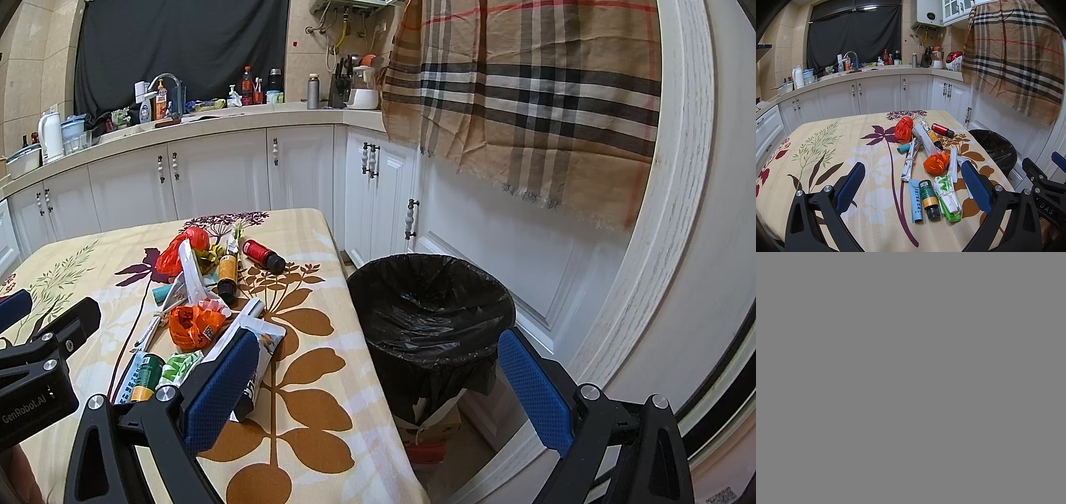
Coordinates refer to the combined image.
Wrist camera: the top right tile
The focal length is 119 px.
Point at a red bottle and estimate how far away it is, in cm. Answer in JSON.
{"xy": [941, 130], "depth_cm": 34.4}
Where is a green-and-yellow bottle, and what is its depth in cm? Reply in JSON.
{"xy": [928, 196], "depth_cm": 16.6}
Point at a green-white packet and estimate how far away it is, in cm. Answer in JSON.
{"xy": [946, 195], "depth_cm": 16.3}
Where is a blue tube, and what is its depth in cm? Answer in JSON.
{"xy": [916, 199], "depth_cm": 16.8}
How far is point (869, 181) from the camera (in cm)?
20.9
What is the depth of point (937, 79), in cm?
108.6
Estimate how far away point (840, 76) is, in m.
0.869
